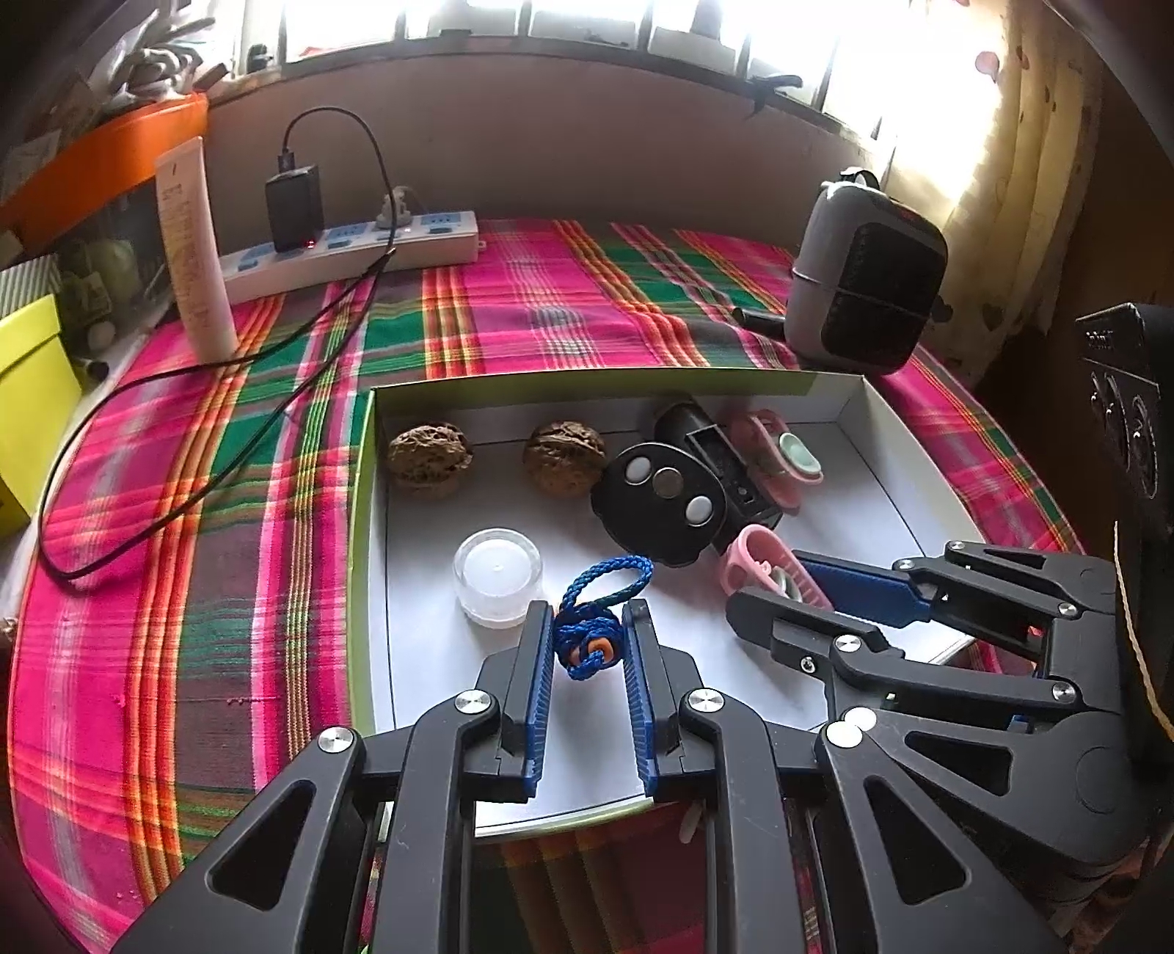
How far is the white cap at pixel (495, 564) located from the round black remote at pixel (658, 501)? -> 2.4 in
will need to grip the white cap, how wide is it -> 1.0 in
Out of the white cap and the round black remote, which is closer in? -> the white cap
